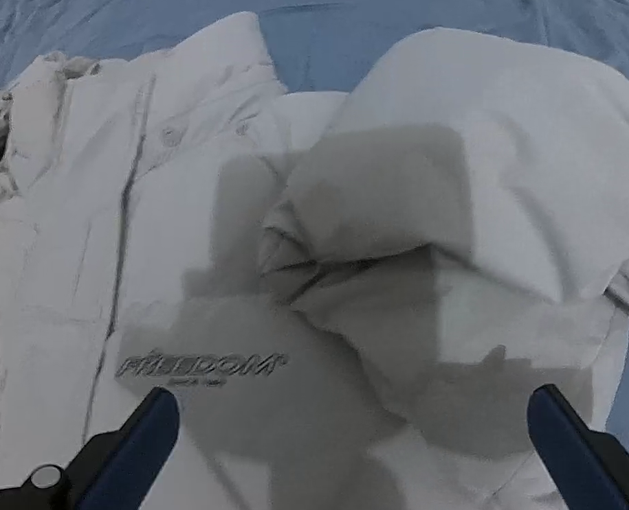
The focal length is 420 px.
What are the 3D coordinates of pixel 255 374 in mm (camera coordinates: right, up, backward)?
(-25, -49, -170)

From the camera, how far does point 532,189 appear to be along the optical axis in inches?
4.48

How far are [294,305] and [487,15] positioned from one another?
0.36m

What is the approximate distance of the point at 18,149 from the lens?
0.25 metres

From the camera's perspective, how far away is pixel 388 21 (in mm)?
351

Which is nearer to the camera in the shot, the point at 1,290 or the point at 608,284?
the point at 608,284

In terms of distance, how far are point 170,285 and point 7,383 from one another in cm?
10.6

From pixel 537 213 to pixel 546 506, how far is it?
110 millimetres

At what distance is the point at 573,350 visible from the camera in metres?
0.12

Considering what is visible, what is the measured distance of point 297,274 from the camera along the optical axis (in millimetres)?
174

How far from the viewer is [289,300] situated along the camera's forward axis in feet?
0.60

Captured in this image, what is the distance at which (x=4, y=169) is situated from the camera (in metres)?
0.25

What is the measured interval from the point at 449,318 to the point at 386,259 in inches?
1.26

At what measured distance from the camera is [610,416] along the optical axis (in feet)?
0.55

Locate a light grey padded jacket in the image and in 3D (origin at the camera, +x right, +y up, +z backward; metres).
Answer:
(88, 254), at (-0.121, 0.001, -0.203)

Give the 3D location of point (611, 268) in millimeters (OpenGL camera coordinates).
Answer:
(91, -3, -108)

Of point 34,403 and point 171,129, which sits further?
point 171,129

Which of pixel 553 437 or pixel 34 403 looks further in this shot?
pixel 34 403
